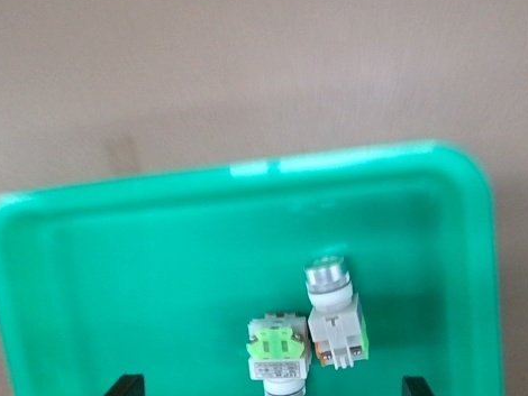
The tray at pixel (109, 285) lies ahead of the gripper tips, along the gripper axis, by 161 millimeters.
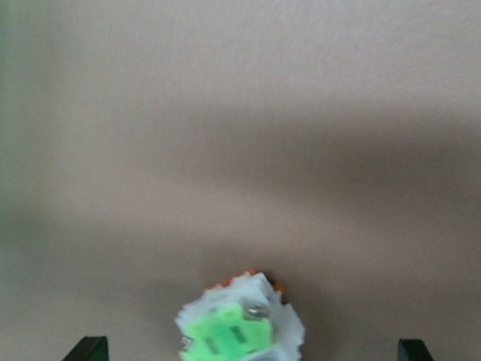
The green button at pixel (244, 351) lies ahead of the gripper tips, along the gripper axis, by 22 millimeters.
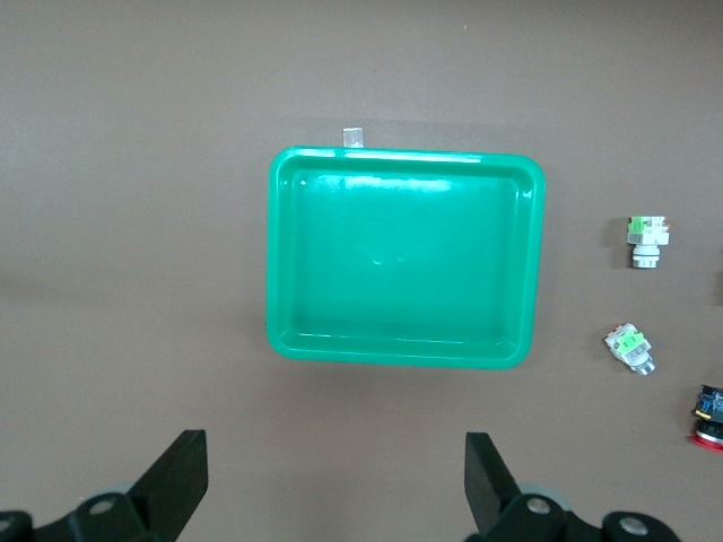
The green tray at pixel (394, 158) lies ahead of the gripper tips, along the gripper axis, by 371 millimeters.
